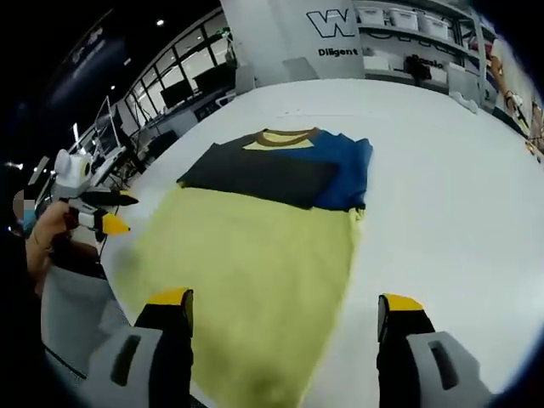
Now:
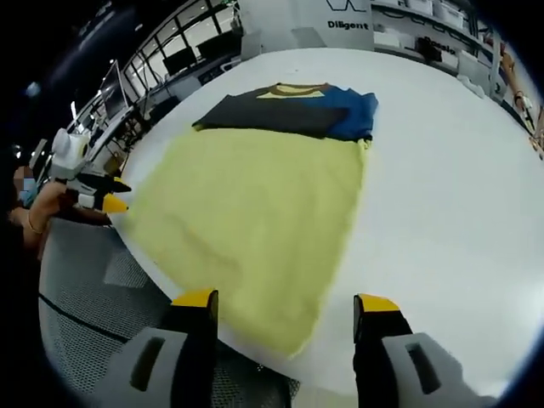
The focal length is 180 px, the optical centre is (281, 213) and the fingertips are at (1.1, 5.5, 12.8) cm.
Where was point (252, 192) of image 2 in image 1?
[232, 278]
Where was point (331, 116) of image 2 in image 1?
[319, 177]
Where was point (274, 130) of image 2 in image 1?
[258, 197]
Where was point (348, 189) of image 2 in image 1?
[335, 281]
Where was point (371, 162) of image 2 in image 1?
[363, 238]
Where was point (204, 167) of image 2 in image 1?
[186, 238]
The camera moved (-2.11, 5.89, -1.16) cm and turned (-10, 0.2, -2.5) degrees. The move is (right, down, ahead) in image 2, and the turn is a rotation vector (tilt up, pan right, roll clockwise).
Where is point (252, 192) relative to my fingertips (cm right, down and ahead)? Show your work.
Match in image 1: (232, 278)
Lens distortion: too large to triangulate
Depth by eye ≈ 19.7 cm
Right of the camera = (x − centre x) × depth ÷ focal length = (252 − 281) × 19.7 ÷ 180 = -3.2 cm
Down from the camera = (y − centre y) × depth ÷ focal length = (192 − 213) × 19.7 ÷ 180 = -2.3 cm
From the fingertips = (right, down, depth) − fingertips = (-3.2, -2.3, 19.7) − (1.1, 5.5, 12.8) = (-4.3, -7.8, 6.9) cm
If I closed now, would that point be between the fingertips? no
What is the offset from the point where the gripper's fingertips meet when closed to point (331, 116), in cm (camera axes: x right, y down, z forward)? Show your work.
Match in image 1: (319, 177)
Lens distortion: too large to triangulate
Depth by eye ≈ 23.9 cm
Right of the camera ≈ 7.5 cm
Down from the camera ≈ -14.9 cm
From the fingertips = (right, down, depth) − fingertips = (7.5, -14.9, 23.9) − (1.1, 5.5, 12.8) = (6.4, -20.4, 11.1) cm
If I closed now, would that point be between the fingertips? no
